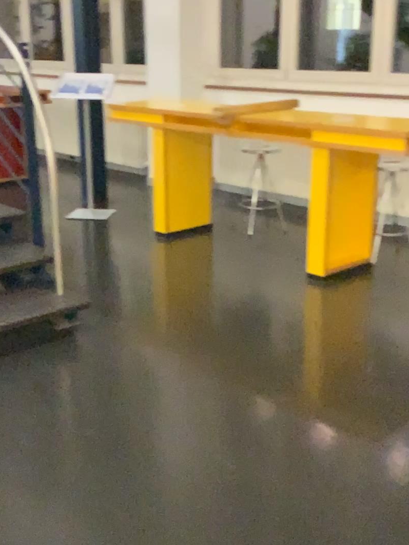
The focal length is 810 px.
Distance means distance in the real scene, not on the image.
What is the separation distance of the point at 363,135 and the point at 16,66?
5.92 ft

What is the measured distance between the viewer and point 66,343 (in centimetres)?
376

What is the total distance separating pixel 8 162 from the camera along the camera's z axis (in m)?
4.38

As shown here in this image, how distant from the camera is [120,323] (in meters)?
3.96

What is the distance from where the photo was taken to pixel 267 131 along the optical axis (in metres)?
4.70

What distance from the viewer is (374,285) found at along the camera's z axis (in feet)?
14.7

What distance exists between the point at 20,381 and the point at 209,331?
3.10 ft

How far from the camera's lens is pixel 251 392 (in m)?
3.23

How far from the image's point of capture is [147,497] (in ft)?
8.30

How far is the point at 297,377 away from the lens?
337cm

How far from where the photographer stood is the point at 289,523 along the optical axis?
2.39 meters

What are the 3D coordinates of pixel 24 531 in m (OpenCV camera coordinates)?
(-0.53, 0.76, 2.35)

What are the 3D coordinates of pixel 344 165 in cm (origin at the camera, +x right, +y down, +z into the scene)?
(79, -60, 463)

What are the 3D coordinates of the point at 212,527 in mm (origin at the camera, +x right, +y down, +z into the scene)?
(25, 747, 2372)
